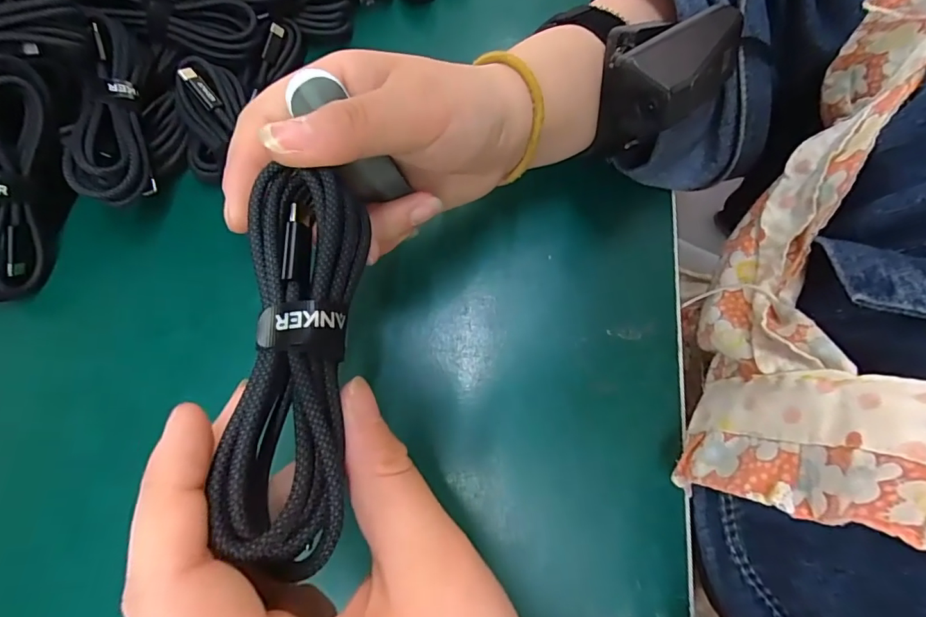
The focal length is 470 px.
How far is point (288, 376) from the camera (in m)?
0.12
